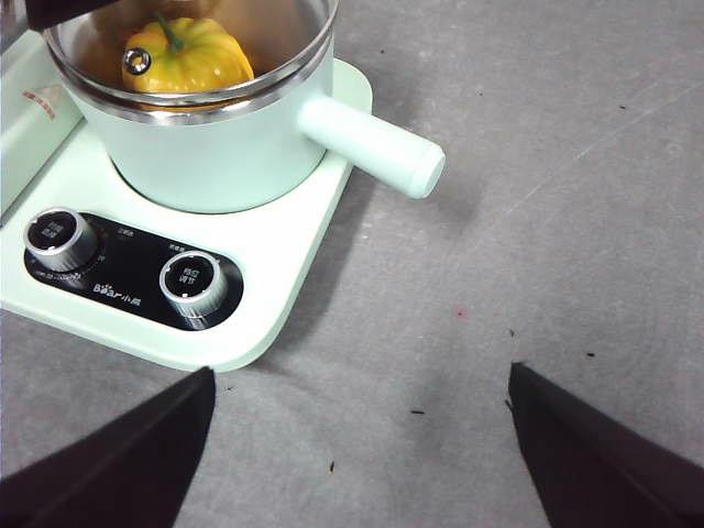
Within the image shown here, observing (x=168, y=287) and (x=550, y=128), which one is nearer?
(x=168, y=287)

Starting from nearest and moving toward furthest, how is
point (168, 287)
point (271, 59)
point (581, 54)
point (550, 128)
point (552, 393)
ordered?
point (552, 393), point (168, 287), point (271, 59), point (550, 128), point (581, 54)

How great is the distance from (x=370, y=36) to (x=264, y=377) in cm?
34.5

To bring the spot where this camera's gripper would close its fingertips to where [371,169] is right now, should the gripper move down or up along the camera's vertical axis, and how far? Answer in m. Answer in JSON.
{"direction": "up", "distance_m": 0.080}

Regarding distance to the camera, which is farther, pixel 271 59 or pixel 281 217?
pixel 271 59

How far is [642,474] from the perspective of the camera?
7.4 cm

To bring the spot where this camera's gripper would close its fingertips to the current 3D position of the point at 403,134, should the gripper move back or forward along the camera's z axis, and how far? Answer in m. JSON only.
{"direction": "forward", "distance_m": 0.144}

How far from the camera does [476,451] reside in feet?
1.007

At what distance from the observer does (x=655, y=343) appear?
1.128ft

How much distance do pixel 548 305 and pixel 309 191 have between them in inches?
7.36

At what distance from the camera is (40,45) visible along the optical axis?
0.324 m

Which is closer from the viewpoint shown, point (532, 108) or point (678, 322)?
point (678, 322)

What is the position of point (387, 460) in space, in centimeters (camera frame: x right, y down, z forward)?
(1.6, 12.1, 30.3)

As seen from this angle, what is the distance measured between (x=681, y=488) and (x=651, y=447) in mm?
13

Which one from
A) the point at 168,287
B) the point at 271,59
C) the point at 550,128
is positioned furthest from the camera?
the point at 550,128

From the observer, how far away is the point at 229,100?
9.67 inches

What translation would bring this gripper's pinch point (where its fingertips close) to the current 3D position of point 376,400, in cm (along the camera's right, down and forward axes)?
(0.9, 6.0, 19.6)

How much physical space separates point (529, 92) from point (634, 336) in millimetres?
236

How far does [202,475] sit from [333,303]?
135 millimetres

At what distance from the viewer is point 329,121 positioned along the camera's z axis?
0.901ft

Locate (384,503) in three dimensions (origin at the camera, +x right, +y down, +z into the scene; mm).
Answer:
(14, 141, 292)

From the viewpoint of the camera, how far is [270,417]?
312 millimetres

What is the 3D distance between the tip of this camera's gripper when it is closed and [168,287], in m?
0.180

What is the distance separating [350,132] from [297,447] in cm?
19.0

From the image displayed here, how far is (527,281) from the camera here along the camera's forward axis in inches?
14.34

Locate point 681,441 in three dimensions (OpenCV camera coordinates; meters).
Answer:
(0.202, 0.113, 0.313)

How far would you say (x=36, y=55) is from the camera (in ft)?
1.056
